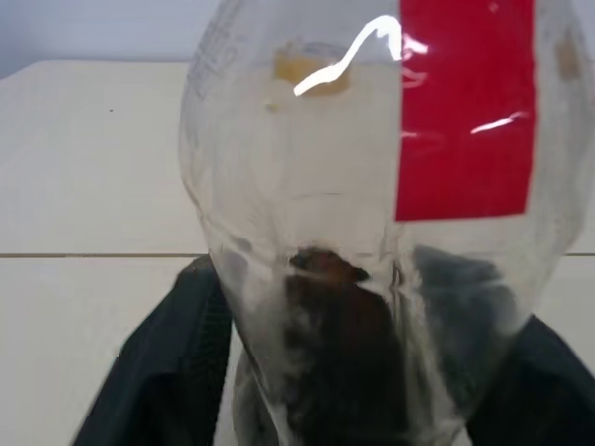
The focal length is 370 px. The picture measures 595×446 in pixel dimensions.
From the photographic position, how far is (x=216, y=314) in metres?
0.070

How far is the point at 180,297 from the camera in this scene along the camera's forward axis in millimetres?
72
